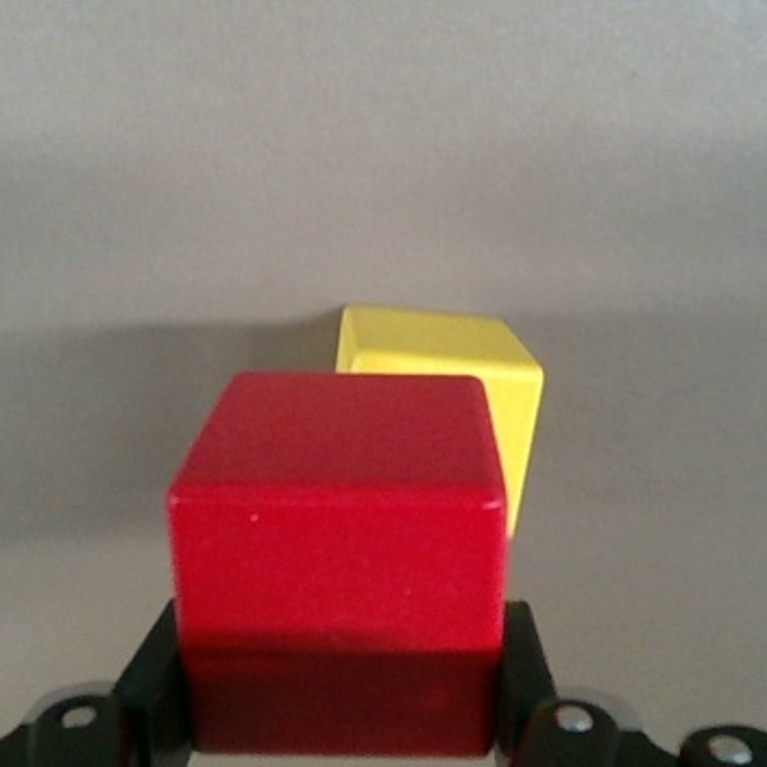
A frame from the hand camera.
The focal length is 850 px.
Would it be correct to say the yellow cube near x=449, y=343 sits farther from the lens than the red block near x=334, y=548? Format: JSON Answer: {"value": "yes"}
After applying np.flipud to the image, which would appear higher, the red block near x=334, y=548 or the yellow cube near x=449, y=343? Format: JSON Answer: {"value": "the red block"}
